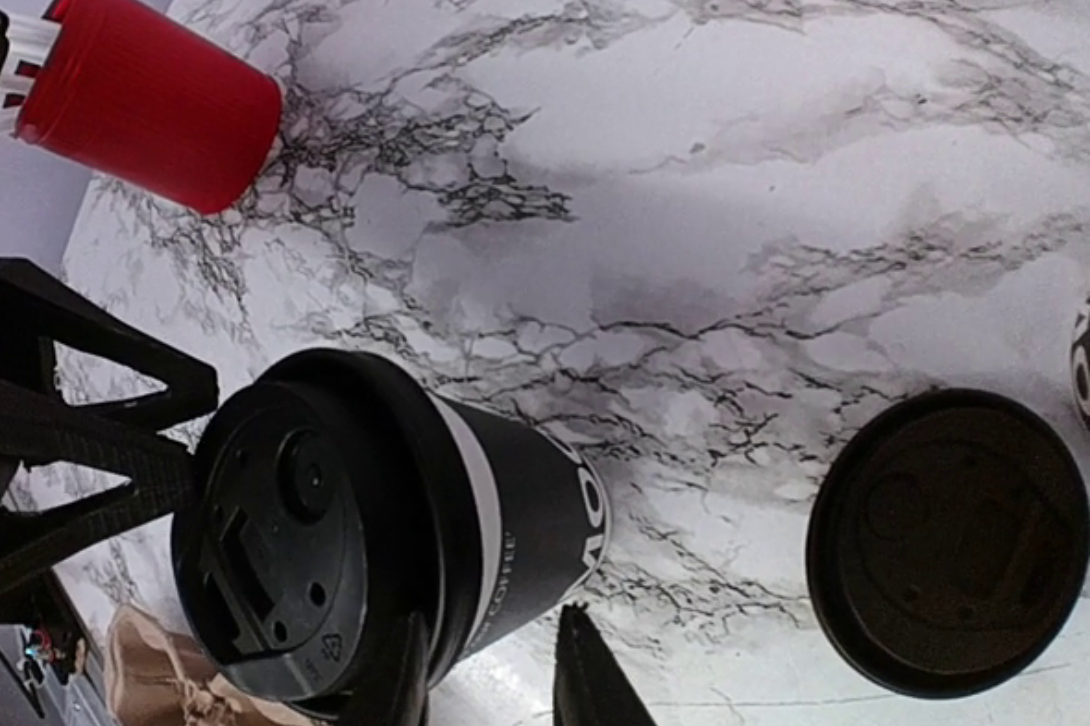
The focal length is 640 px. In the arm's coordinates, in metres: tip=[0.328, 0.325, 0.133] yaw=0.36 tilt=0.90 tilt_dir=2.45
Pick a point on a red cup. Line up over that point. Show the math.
Red cup: at (135, 98)
Spot straight below the gripper: (684, 567)
Error right in the picture ≈ -0.239 m
Error up in the picture ≈ 0.228 m
Picture right, in the arm's axes = (cos(yaw), sin(yaw)) = (cos(0.36), sin(0.36)) = (0.936, 0.352)
Picture up, in the arm's axes = (-sin(yaw), cos(yaw)) = (-0.352, 0.936)
Move = error right · picture right + error up · picture up = -0.239 · (0.936, 0.352) + 0.228 · (-0.352, 0.936) = (-0.304, 0.129) m
New position = tip + move = (0.328, 0.325) + (-0.304, 0.129) = (0.024, 0.454) m
Distance to move = √((-0.304)² + 0.129²) = 0.330 m
Already lined up (within 0.02 m)? 0.330 ≥ 0.02, so no
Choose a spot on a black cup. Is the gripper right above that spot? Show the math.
Black cup: at (370, 499)
Spot straight below the gripper: (684, 567)
Error right in the picture ≈ -0.020 m
Error up in the picture ≈ 0.024 m
Picture right, in the arm's axes = (cos(yaw), sin(yaw)) = (cos(0.36), sin(0.36)) = (0.936, 0.352)
Picture up, in the arm's axes = (-sin(yaw), cos(yaw)) = (-0.352, 0.936)
Move = error right · picture right + error up · picture up = -0.020 · (0.936, 0.352) + 0.024 · (-0.352, 0.936) = (-0.027, 0.015) m
New position = tip + move = (0.328, 0.325) + (-0.027, 0.015) = (0.301, 0.340) m
Distance to move = √((-0.027)² + 0.015²) = 0.031 m
Lined up (within 0.02 m)? 0.031 ≥ 0.02, so no
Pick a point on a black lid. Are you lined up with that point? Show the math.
Black lid: at (948, 547)
Spot straight below the gripper: (684, 567)
Error right in the picture ≈ 0.083 m
Error up in the picture ≈ 0.002 m
Picture right, in the arm's axes = (cos(yaw), sin(yaw)) = (cos(0.36), sin(0.36)) = (0.936, 0.352)
Picture up, in the arm's axes = (-sin(yaw), cos(yaw)) = (-0.352, 0.936)
Move = error right · picture right + error up · picture up = 0.083 · (0.936, 0.352) + 0.002 · (-0.352, 0.936) = (0.077, 0.031) m
New position = tip + move = (0.328, 0.325) + (0.077, 0.031) = (0.405, 0.356) m
Distance to move = √(0.077² + 0.031²) = 0.083 m
Lined up (within 0.02 m)? 0.083 ≥ 0.02, so no
